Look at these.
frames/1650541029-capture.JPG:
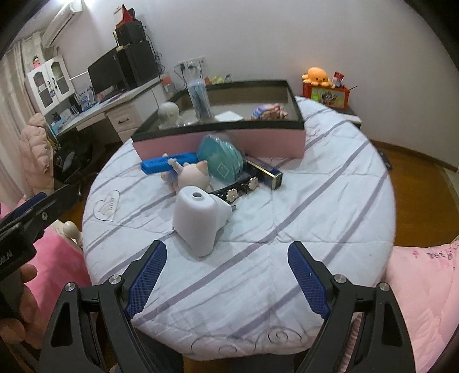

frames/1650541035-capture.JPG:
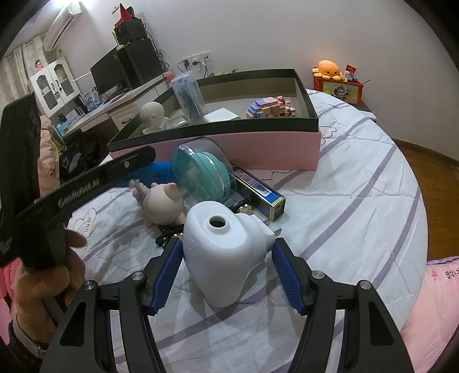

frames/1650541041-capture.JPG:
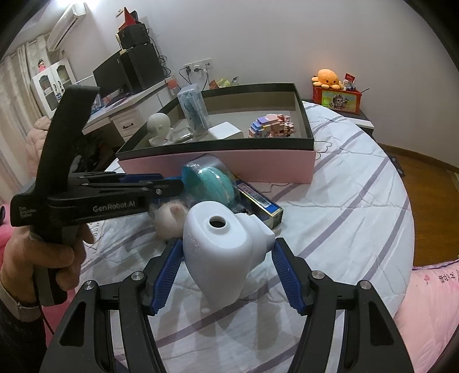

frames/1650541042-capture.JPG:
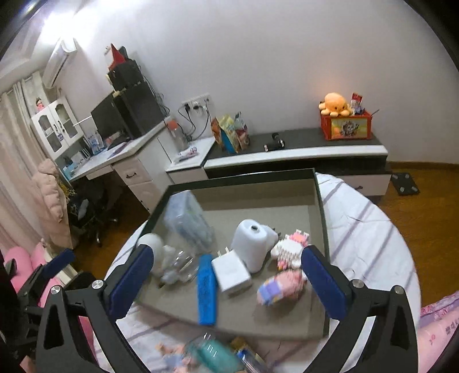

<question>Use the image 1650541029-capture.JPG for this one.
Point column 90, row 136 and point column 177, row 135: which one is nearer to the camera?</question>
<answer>Point column 177, row 135 is the nearer one.</answer>
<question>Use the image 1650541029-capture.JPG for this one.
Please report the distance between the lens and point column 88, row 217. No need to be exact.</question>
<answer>I'd say 9 in.</answer>
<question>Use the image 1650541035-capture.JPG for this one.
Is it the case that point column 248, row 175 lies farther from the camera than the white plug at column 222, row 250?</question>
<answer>yes</answer>
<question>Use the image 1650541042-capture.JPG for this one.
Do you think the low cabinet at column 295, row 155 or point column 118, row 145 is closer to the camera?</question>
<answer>The low cabinet at column 295, row 155 is the nearer one.</answer>
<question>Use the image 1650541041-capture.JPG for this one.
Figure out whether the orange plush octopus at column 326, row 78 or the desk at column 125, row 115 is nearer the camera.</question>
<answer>The orange plush octopus is nearer the lens.</answer>
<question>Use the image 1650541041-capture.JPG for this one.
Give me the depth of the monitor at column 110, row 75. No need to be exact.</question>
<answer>Approximately 42 in.</answer>
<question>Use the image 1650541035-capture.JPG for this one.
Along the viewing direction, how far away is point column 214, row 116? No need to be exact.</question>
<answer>Estimated at 9 in.</answer>
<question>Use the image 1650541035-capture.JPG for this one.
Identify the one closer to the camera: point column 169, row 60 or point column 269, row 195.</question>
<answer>Point column 269, row 195, I think.</answer>
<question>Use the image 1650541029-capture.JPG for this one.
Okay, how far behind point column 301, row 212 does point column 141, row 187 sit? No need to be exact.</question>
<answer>My estimate is 3 in.</answer>
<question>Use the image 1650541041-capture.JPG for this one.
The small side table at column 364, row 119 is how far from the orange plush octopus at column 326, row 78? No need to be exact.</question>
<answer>Somewhere around 14 in.</answer>
